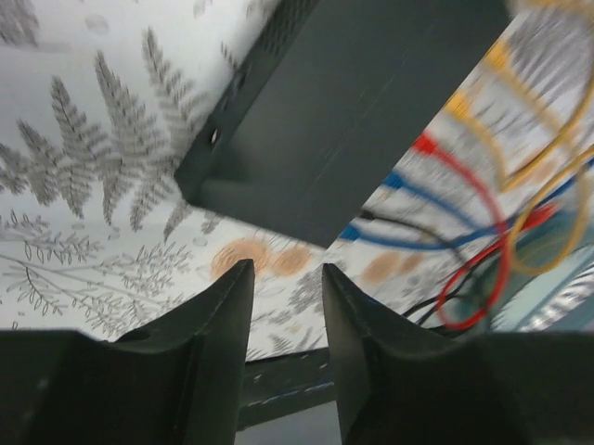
camera to the surface at (223, 28) distance pls
In cm, please.
=> 14.4
which one is more distant the surface at (289, 418) or the surface at (182, 133)
=> surface at (289, 418)
Depth of the surface at (540, 235) from the viewer? In cm, please.
=> 44.0
Does the gap between the lens and the surface at (252, 168) exceed 9 cm?
=> yes
Who's farther from the camera here, the surface at (215, 55) or the surface at (585, 146)?
=> surface at (585, 146)
